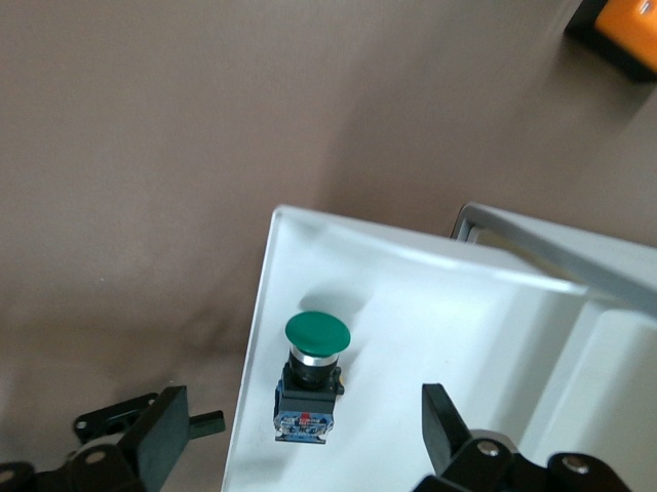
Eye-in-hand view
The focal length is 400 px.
**What distance is point (236, 310) from the camera at? Use a full sentence.**
The image puts point (236, 310) at a depth of 34.0cm.

**Checking: how far is the white floor at (431, 308) from my camera right now? Use a full sentence.**
The distance from the camera to the white floor at (431, 308) is 26.1cm.

**From this vantage point, how far off is the green-capped button at (314, 373)? Use a full sentence.**
The green-capped button at (314, 373) appears at a camera distance of 22.8cm.

